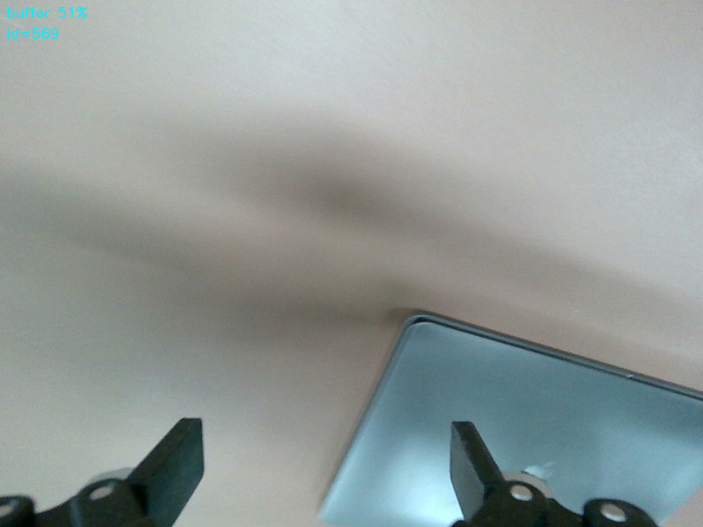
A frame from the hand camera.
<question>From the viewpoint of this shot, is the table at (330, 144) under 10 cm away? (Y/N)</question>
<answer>N</answer>
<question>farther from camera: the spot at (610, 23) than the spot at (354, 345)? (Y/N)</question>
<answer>N</answer>
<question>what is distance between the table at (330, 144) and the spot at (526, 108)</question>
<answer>The estimated distance from the spot at (526, 108) to the table at (330, 144) is 11.2 cm.</answer>
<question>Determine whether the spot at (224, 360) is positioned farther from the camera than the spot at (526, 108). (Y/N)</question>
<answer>Y</answer>
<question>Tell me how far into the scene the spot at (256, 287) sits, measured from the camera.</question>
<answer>The spot at (256, 287) appears at a camera distance of 27.0 cm.</answer>
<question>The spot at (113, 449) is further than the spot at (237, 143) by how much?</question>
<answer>The spot at (113, 449) sits deeper in the scene than the spot at (237, 143), by 8.1 cm.</answer>
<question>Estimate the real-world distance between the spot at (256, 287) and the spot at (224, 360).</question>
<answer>From the spot at (256, 287) to the spot at (224, 360) it is 6.1 cm.</answer>
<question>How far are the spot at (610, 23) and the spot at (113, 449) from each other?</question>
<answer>Taking depth into account, the spot at (610, 23) and the spot at (113, 449) are 42.1 cm apart.</answer>
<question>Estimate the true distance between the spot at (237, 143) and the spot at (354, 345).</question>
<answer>Taking depth into account, the spot at (237, 143) and the spot at (354, 345) are 15.0 cm apart.</answer>
